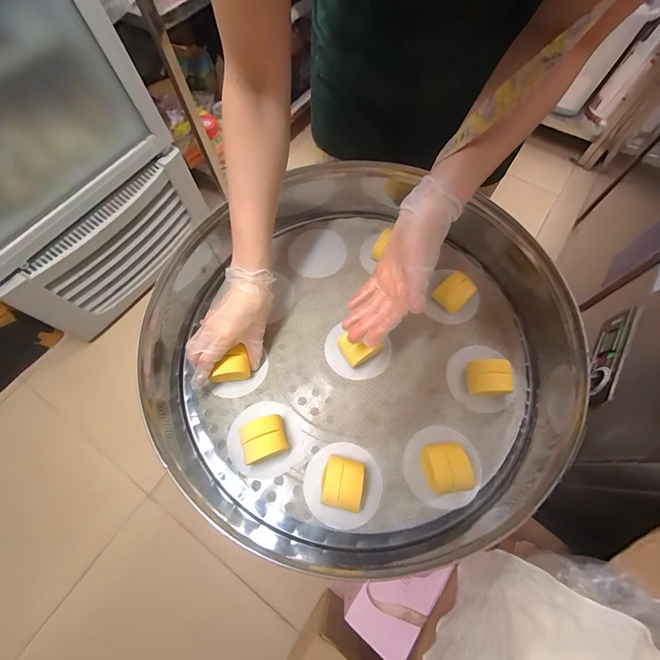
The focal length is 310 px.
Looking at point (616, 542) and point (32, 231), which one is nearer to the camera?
point (616, 542)

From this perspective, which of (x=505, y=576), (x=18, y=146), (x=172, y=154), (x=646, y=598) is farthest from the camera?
(x=172, y=154)

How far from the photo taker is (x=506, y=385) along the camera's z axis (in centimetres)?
39.2

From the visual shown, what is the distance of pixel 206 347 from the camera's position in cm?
38.8

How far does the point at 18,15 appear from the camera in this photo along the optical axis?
0.685 metres

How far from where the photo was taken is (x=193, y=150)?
3.810 feet

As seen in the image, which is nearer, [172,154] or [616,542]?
[616,542]

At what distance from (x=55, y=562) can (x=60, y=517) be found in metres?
0.112

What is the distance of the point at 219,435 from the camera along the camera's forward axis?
41.1 centimetres

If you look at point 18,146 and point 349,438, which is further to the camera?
point 18,146

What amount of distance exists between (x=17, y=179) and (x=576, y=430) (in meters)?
1.218

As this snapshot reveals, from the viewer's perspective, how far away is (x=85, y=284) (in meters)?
0.956

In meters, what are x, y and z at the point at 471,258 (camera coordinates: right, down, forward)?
(0.239, -0.119, 0.518)

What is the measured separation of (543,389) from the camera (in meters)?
0.402

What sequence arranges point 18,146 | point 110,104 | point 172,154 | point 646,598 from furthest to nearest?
1. point 172,154
2. point 110,104
3. point 18,146
4. point 646,598

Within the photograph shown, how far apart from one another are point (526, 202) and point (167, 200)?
1.489 metres

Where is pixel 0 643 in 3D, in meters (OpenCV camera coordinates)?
(-0.804, 0.767, 0.754)

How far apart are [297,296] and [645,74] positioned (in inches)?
60.28

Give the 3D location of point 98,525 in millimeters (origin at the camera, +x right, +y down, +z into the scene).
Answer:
(-649, 550, 869)

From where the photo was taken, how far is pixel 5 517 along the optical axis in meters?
0.897

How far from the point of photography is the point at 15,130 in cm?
74.6

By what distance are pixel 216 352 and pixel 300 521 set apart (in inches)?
9.04

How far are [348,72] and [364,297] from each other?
35.0 cm
